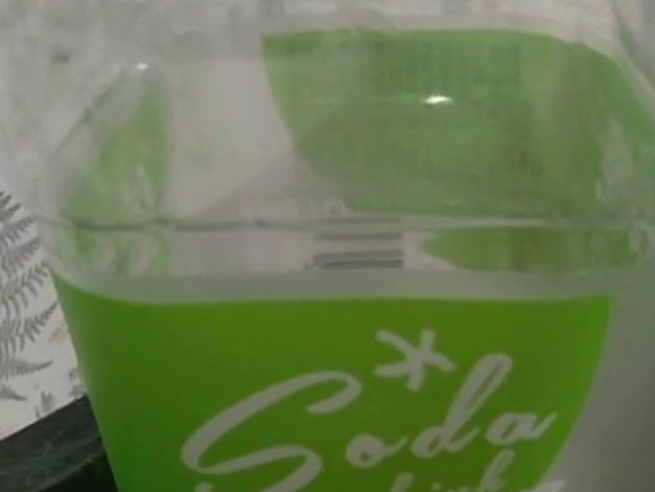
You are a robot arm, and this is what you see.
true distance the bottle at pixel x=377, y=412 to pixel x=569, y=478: 1.7 centimetres.
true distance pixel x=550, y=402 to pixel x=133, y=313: 3.2 centimetres.
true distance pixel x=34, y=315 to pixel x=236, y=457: 52.3 centimetres.
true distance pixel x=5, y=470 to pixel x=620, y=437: 5.6 centimetres.
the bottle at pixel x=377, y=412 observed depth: 6.0 centimetres.
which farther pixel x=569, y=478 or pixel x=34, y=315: Pixel x=34, y=315.
